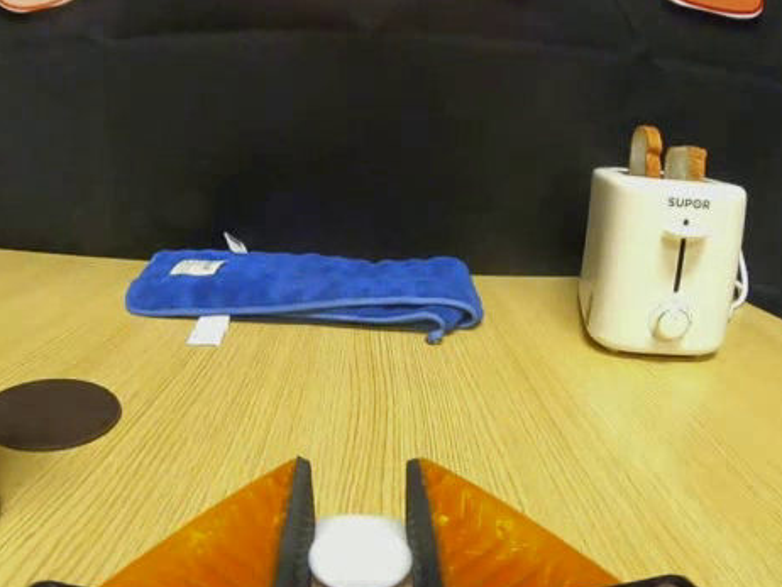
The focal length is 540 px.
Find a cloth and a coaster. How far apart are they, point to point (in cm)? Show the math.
Cloth: pixel (307, 286), depth ≈ 51.3 cm
Coaster: pixel (48, 415), depth ≈ 29.1 cm
Gap in the image plane ≈ 17.0 cm
Depth gap = 51.3 − 29.1 = 22.2 cm
Total distance = √(gap in the image plane² + depth gap²) = √(17.0² + 22.2²) = 28.0 cm
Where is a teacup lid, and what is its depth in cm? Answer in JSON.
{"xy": [359, 577], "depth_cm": 8.7}
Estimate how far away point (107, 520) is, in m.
0.20
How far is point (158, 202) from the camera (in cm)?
65.2
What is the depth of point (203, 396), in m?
0.34
